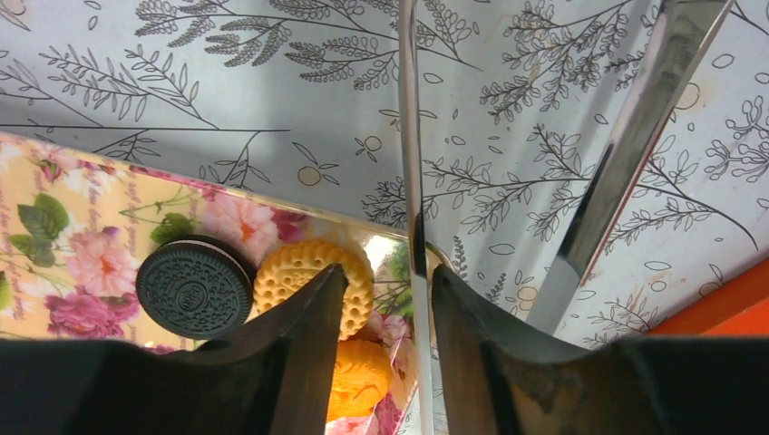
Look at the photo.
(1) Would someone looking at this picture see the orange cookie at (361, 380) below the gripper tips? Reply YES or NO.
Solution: YES.
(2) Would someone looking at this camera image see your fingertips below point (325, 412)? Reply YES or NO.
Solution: NO.
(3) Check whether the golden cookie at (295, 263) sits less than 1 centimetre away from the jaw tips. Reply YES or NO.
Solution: NO
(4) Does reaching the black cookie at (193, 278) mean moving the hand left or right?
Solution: Left for the black cookie at (193, 278).
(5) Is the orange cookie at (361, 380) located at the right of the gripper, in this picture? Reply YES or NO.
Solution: NO
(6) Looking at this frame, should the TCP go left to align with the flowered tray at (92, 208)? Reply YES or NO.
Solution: YES
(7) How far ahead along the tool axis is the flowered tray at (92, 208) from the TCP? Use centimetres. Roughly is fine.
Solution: About 2 centimetres, forward only.
